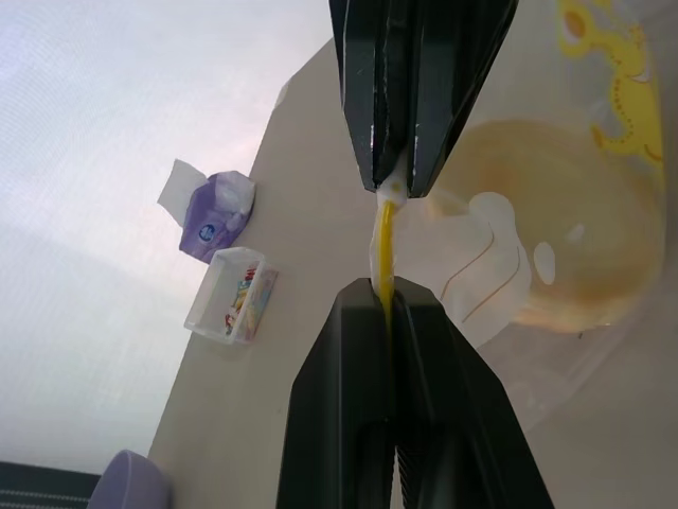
**Which one is farther, camera-wise: the surface at x=363, y=176 or the surface at x=116, y=369?**
the surface at x=116, y=369

**Which one is farther, camera-wise: the surface at x=444, y=320 or the surface at x=45, y=232?**
the surface at x=45, y=232

**Which one is farther, camera-wise: the surface at x=63, y=287 or the surface at x=373, y=129?**
the surface at x=63, y=287

